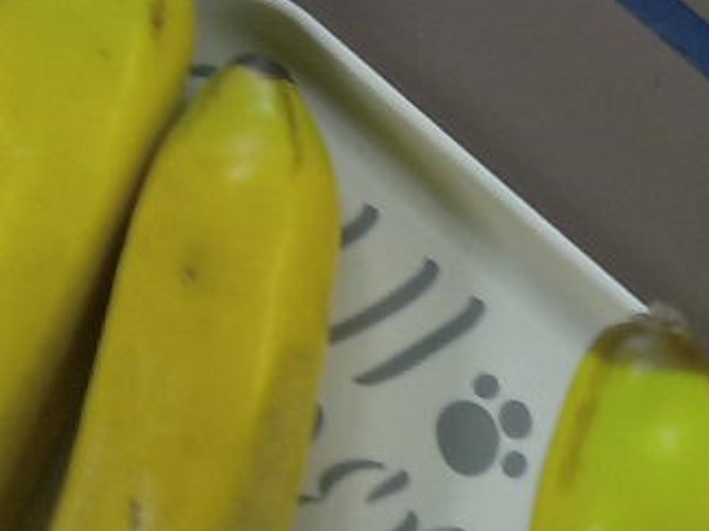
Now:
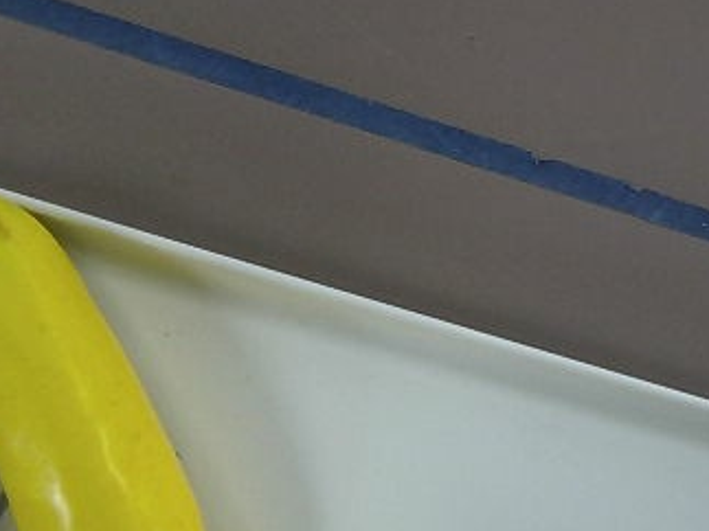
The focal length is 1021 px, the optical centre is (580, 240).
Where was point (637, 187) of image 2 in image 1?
out of view
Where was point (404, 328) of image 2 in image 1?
out of view
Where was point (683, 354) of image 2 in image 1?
out of view
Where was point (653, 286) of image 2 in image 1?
out of view
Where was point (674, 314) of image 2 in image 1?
out of view
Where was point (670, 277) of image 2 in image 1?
out of view
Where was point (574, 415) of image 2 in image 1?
out of view
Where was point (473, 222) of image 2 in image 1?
out of view
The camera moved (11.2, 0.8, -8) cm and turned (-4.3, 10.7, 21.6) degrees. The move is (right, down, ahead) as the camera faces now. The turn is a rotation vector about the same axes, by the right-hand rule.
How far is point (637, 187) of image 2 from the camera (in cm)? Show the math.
In image 1: out of view, so can't triangulate
Estimated depth ≈ 32.1 cm
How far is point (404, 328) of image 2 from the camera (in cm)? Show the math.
In image 1: out of view, so can't triangulate
Estimated depth ≈ 29.7 cm
